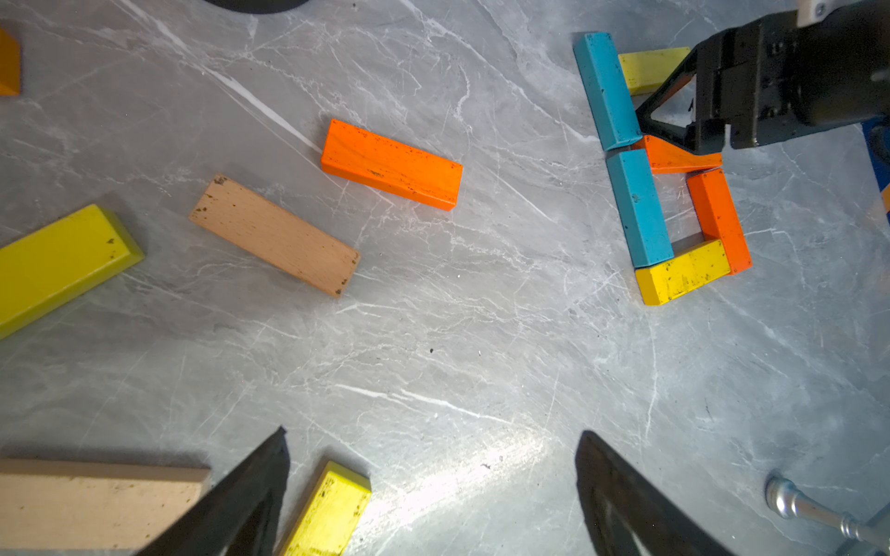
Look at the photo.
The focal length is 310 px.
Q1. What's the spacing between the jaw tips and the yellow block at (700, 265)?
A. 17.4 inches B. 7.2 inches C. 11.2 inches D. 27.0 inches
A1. C

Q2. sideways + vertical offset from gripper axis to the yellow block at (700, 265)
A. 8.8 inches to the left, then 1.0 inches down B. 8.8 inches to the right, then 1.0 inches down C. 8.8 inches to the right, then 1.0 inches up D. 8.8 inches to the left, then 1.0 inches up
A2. B

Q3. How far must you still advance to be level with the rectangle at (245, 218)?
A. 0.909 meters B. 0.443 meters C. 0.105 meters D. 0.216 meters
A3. C

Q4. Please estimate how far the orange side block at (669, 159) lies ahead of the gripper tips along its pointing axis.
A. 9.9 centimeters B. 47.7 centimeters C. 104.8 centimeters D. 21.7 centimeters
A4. D

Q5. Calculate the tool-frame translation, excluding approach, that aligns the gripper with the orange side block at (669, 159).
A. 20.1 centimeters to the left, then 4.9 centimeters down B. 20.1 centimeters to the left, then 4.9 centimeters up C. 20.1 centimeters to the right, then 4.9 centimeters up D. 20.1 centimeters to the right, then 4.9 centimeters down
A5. C

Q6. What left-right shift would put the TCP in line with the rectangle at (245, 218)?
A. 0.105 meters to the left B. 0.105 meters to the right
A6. A

